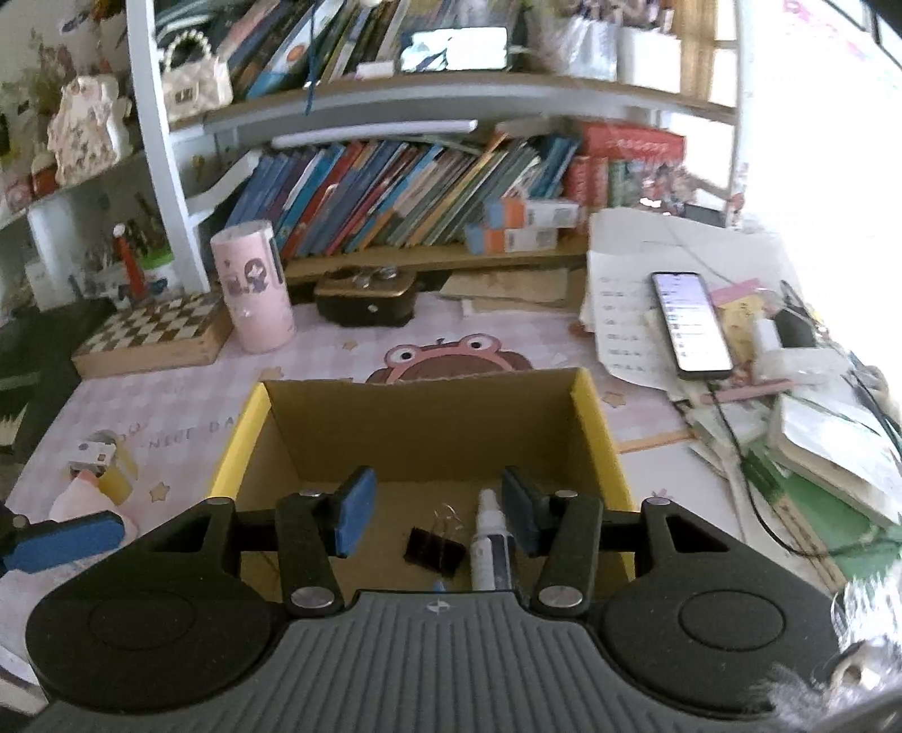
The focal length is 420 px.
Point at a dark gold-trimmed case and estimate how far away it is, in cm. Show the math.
Position in the image: (367, 296)
Edges: (314, 296), (415, 297)
Apparent size = √((415 - 314)² + (297 - 296)²) = 101 px
True size ≈ 14.2 cm
Depth = focal length · true size / apparent size = 420 · 14.2 / 101 = 59.0 cm
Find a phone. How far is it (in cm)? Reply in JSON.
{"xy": [691, 325], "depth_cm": 44.1}
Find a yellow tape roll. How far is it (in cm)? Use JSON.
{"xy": [107, 463], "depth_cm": 33.0}
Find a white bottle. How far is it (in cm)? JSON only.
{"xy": [488, 542], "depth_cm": 28.2}
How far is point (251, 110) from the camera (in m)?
0.49
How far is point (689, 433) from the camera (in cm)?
38.4
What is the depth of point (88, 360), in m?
0.51
